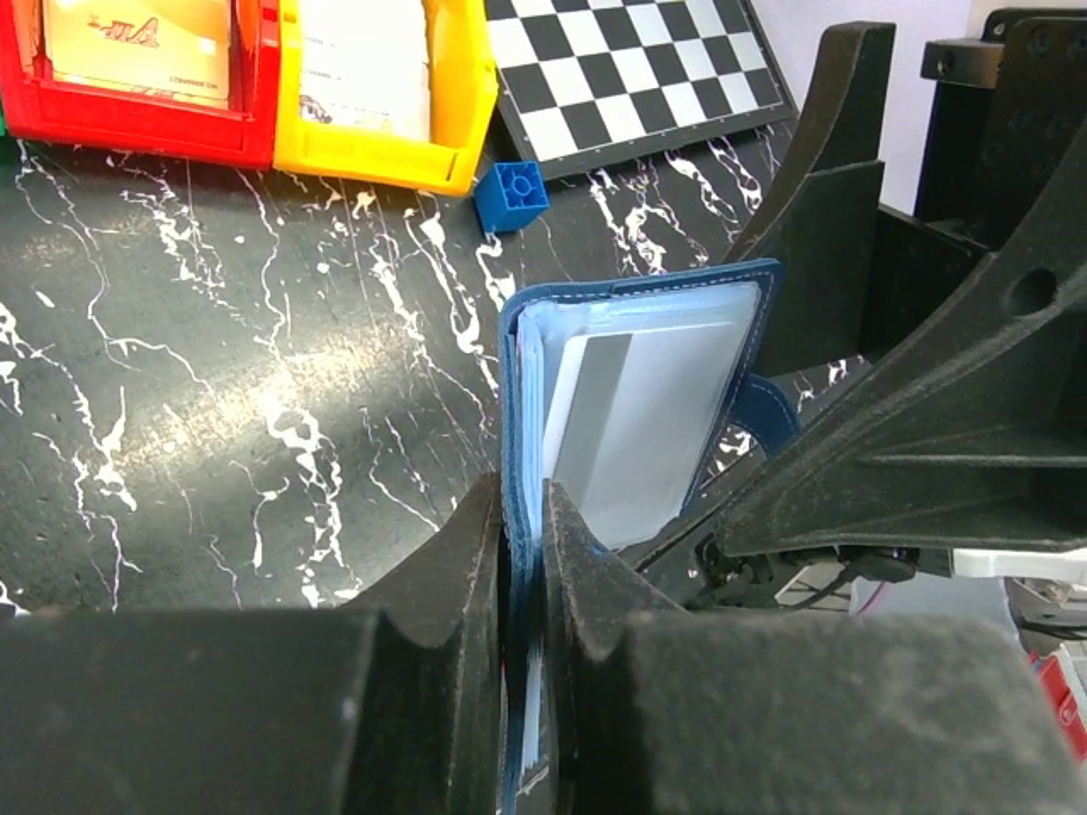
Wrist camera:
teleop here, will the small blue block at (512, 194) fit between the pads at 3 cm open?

No.

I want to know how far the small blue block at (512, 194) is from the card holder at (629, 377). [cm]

About 29.4 cm.

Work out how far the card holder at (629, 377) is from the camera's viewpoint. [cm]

About 17.3 cm.

